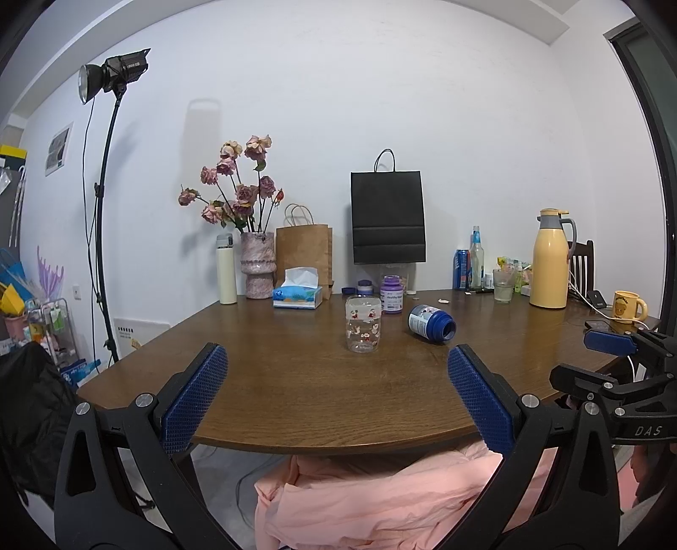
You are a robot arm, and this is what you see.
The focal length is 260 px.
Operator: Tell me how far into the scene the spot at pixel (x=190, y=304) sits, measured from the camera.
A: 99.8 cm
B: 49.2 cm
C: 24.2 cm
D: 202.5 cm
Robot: A: 99.8 cm
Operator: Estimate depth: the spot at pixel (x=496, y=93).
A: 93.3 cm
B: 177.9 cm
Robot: A: 93.3 cm
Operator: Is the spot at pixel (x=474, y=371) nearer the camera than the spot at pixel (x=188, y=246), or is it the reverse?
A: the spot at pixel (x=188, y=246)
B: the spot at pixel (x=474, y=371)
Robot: B: the spot at pixel (x=474, y=371)
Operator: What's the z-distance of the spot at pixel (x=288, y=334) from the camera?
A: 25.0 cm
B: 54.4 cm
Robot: B: 54.4 cm
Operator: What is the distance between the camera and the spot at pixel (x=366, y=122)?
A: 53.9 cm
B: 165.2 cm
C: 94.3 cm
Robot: C: 94.3 cm
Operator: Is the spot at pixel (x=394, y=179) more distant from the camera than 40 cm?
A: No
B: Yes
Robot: B: Yes
